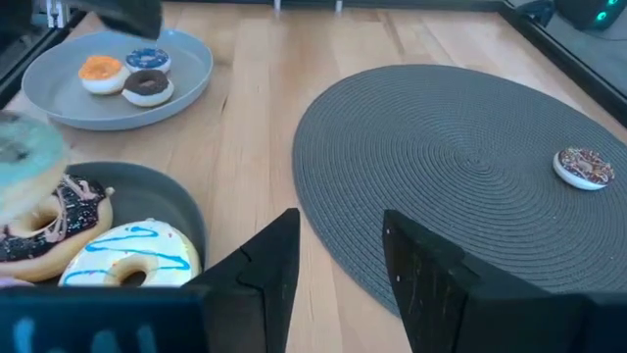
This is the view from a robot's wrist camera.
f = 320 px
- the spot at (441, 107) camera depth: 379 mm
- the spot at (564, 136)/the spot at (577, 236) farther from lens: The spot at (564, 136)
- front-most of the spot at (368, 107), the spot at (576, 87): The spot at (368, 107)
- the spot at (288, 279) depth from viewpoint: 80 mm
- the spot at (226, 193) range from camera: 278 mm
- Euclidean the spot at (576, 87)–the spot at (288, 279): 531 mm
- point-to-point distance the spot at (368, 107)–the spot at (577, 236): 231 mm
